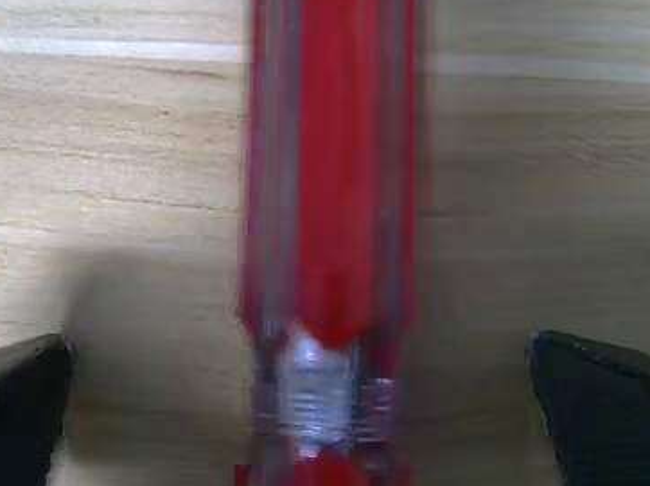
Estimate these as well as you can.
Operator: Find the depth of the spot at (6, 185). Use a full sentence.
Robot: The distance between the lens and the spot at (6, 185) is 11 cm.
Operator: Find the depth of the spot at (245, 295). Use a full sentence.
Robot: The distance between the lens and the spot at (245, 295) is 9 cm.
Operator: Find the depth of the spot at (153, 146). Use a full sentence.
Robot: The distance between the lens and the spot at (153, 146) is 11 cm.
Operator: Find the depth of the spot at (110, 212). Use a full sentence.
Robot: The distance between the lens and the spot at (110, 212) is 11 cm.
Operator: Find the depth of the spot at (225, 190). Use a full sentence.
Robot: The distance between the lens and the spot at (225, 190) is 10 cm.
